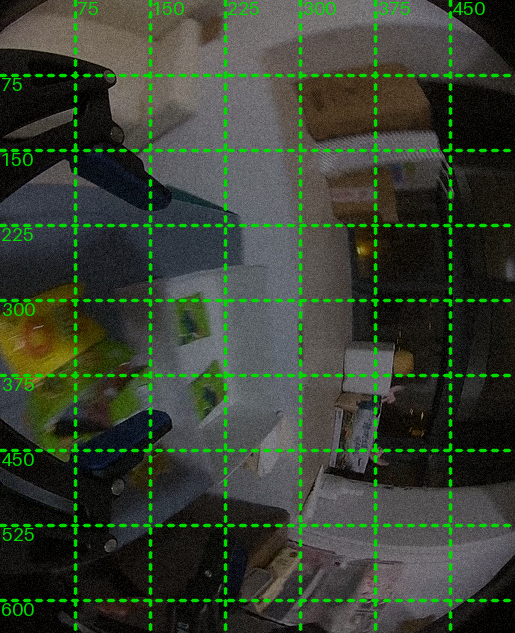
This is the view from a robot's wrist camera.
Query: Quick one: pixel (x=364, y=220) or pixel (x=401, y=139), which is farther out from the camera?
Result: pixel (x=364, y=220)
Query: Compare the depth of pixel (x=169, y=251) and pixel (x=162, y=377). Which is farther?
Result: pixel (x=169, y=251)
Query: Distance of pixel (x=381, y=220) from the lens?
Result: 71.4 cm
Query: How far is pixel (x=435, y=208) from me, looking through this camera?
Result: 64.5 cm
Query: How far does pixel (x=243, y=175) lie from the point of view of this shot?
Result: 48.9 cm
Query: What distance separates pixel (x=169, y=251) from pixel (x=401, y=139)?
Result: 69.4 cm
